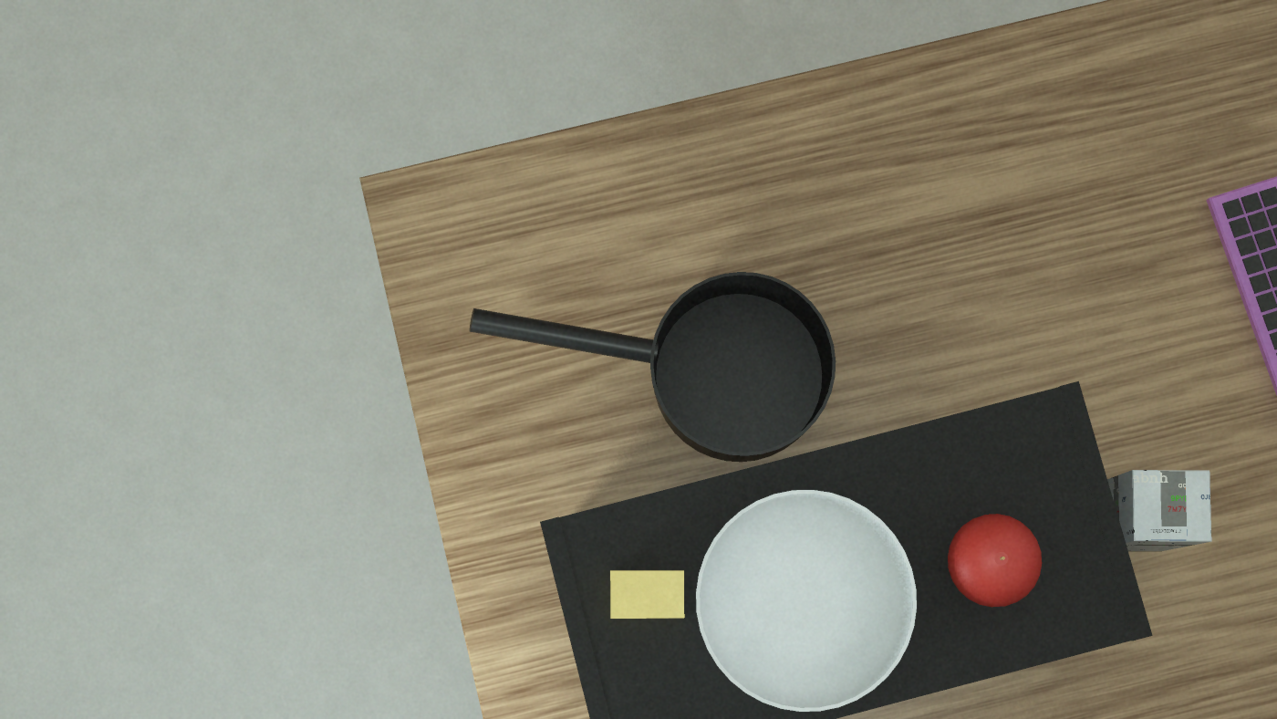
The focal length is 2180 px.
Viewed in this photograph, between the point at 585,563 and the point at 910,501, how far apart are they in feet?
0.911

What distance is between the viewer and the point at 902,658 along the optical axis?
5.930 ft

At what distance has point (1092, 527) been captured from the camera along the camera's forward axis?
182.1 cm

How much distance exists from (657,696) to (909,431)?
307mm

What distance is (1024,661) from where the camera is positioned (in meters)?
1.807

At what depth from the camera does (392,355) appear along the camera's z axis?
2722mm

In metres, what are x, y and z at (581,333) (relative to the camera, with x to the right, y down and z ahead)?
(-0.052, -0.024, 1.986)

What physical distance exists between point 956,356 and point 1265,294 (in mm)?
300

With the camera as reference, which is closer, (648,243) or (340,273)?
(648,243)

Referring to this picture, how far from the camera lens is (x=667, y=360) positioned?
82.10 inches

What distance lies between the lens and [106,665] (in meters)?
2.673

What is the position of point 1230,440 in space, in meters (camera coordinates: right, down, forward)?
(0.565, 0.077, 2.076)

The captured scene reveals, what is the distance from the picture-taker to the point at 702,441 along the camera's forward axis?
6.807 feet

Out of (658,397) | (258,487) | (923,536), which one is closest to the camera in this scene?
(923,536)

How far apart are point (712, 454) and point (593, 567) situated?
0.255m

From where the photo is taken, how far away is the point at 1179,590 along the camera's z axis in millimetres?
2057

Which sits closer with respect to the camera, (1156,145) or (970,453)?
(970,453)
